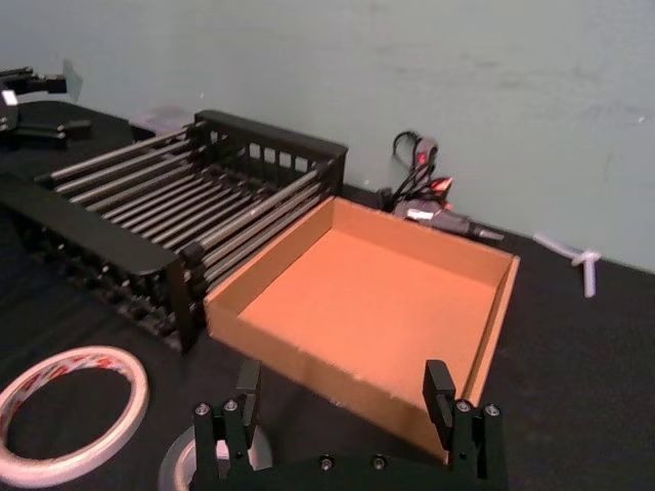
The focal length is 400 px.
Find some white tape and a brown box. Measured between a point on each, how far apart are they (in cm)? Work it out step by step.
White tape: at (24, 473), depth ≈ 22.2 cm
Brown box: at (362, 294), depth ≈ 37.8 cm
Offset in the image plane ≈ 21.7 cm
Depth offset = 37.8 - 22.2 = 15.6 cm
Distance = √(offset in the image plane² + depth offset²) = √(21.7² + 15.6²) = 26.7 cm
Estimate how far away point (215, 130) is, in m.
0.508
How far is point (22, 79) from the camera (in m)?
0.405
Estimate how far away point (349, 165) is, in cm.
55.6
